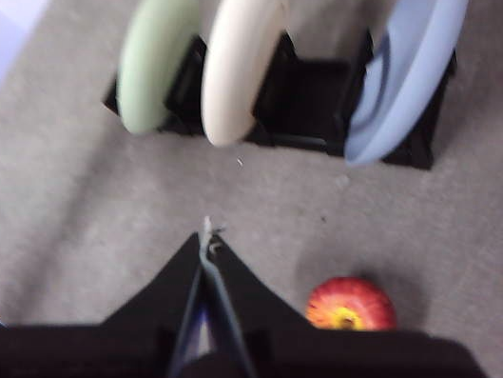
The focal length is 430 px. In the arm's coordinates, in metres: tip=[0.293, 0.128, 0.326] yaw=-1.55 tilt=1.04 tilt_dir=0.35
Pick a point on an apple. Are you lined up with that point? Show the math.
Apple: pixel (345, 303)
Going straight down, the gripper lands at: (376, 373)
Offset right in the picture ≈ -0.004 m
Offset up in the picture ≈ 0.042 m
Picture right, in the arm's axes = (cos(yaw), sin(yaw)) = (cos(-1.55), sin(-1.55)) = (0.021, -1.000)
Picture up, in the arm's axes = (-sin(yaw), cos(yaw)) = (1.000, 0.021)
Move = offset right × picture right + offset up × picture up = -0.004 × (0.021, -1.000) + 0.042 × (1.000, 0.021) = (0.042, 0.005) m
Target = tip + move = (0.293, 0.128) + (0.042, 0.005) = (0.335, 0.133) m
Length of the move = √(0.042² + 0.005²) = 0.042 m
Lined up (within 0.02 m)? 0.042 ≥ 0.02, so no
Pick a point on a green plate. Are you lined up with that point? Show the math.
Green plate: pixel (165, 22)
Going straight down, the gripper lands at: (376, 373)
Offset right in the picture ≈ -0.123 m
Offset up in the picture ≈ 0.326 m
Picture right, in the arm's axes = (cos(yaw), sin(yaw)) = (cos(-1.55), sin(-1.55)) = (0.021, -1.000)
Picture up, in the arm's axes = (-sin(yaw), cos(yaw)) = (1.000, 0.021)
Move = offset right × picture right + offset up × picture up = -0.123 × (0.021, -1.000) + 0.326 × (1.000, 0.021) = (0.323, 0.130) m
Target = tip + move = (0.293, 0.128) + (0.323, 0.130) = (0.616, 0.258) m
Length of the move = √(0.323² + 0.130²) = 0.348 m
Lined up (within 0.02 m)? 0.348 ≥ 0.02, so no
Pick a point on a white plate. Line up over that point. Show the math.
White plate: pixel (248, 29)
Going straight down, the gripper lands at: (376, 373)
Offset right in the picture ≈ -0.030 m
Offset up in the picture ≈ 0.266 m
Picture right, in the arm's axes = (cos(yaw), sin(yaw)) = (cos(-1.55), sin(-1.55)) = (0.021, -1.000)
Picture up, in the arm's axes = (-sin(yaw), cos(yaw)) = (1.000, 0.021)
Move = offset right × picture right + offset up × picture up = -0.030 × (0.021, -1.000) + 0.266 × (1.000, 0.021) = (0.265, 0.036) m
Target = tip + move = (0.293, 0.128) + (0.265, 0.036) = (0.558, 0.164) m
Length of the move = √(0.265² + 0.036²) = 0.267 m
Lined up already (within 0.02 m)? 0.267 ≥ 0.02, so no
